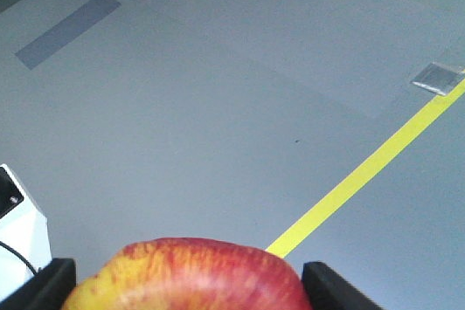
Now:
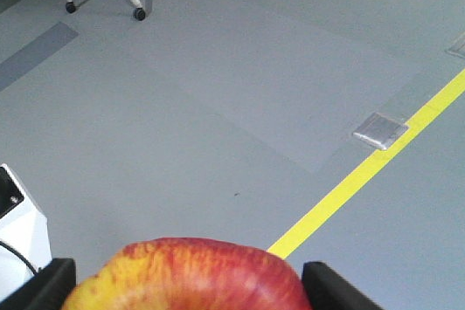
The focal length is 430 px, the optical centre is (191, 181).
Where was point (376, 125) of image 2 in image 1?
[434, 73]
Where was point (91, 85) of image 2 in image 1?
[138, 49]
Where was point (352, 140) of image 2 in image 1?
[411, 87]
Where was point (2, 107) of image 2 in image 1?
[48, 73]
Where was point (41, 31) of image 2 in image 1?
[81, 3]
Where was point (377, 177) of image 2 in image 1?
[439, 120]
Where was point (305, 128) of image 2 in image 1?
[362, 79]
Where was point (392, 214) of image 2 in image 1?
[457, 152]
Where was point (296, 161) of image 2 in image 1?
[356, 109]
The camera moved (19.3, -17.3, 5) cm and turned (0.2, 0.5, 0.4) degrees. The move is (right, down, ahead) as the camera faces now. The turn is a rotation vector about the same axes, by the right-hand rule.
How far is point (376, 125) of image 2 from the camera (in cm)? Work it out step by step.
In image 1: (434, 73)
Lens distortion: small
With the camera's turn undone = (434, 73) rotated by (-0.2, -0.5, -0.4) degrees = (428, 73)
Shift in x = 428 - 376 = 52 px
Pixels from centre = 428 - 191 = 237 px
Depth = (focal length · move right - pixels from centre · move ahead) / shift = (430 · 19.3 - 237 · 5) / 52 = (8299 - 1185) / 52 = 7114 / 52 = 136.8 cm
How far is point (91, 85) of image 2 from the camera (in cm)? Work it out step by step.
In image 1: (138, 49)
Lens distortion: small
With the camera's turn undone = (138, 49) rotated by (-0.2, -0.5, -0.4) degrees = (133, 51)
Shift in x = 133 - 91 = 42 px
Pixels from centre = 133 - 191 = -58 px
Depth = (focal length · move right - pixels from centre · move ahead) / shift = (430 · 19.3 - (-58) · 5) / 42 = (8299 - (-290)) / 42 = 8589 / 42 = 204.5 cm
